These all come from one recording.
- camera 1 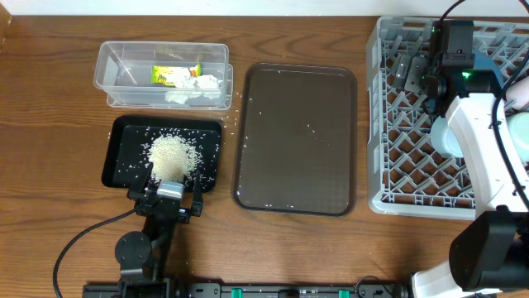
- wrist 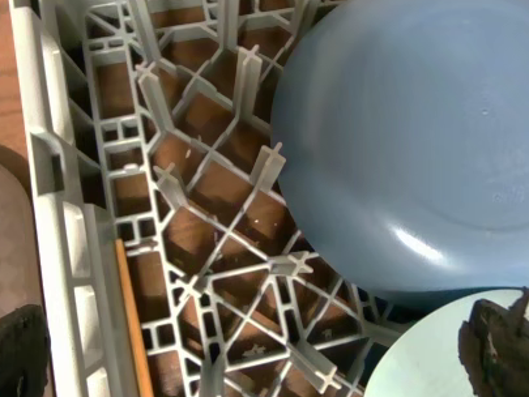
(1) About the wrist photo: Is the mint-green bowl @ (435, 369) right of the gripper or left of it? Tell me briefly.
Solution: My answer: right.
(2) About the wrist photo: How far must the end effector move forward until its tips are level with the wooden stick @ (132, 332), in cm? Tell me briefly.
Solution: Something like 11.9 centimeters.
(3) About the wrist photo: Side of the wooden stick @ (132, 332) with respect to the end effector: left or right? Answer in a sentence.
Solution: That's left.
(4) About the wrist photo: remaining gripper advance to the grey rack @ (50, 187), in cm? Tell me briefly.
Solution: 10.5 centimeters in the pointing direction.
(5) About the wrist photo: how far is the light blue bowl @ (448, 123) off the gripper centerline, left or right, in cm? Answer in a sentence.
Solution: That's 9.5 centimeters to the right.
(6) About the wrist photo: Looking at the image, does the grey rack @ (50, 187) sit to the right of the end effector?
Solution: no
